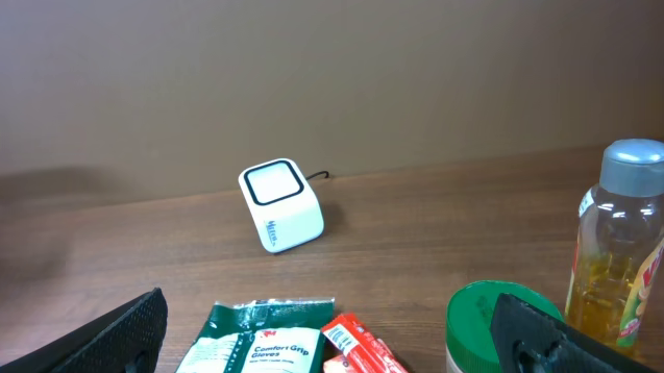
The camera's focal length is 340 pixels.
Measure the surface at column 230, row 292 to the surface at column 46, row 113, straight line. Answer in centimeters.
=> About 57.7 cm.
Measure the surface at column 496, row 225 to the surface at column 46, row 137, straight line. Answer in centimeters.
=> About 84.2 cm.
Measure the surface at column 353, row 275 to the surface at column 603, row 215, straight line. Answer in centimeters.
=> About 24.2 cm.
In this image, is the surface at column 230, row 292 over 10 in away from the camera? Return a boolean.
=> true
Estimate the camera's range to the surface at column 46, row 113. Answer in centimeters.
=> 65.3 cm or so.
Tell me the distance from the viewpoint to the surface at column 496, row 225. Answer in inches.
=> The depth is 16.5 in.
